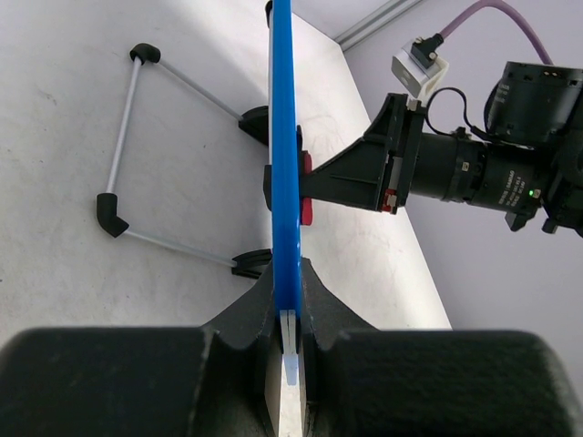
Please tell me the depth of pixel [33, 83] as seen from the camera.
Roughly 0.195 metres.
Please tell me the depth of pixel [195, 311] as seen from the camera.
Roughly 0.231 metres.
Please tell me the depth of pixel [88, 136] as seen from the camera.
Roughly 0.211 metres.
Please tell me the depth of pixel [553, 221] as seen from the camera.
Roughly 0.281 metres.
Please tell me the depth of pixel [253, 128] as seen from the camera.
Roughly 0.346 metres.
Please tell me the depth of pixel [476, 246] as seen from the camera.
Roughly 0.715 metres.
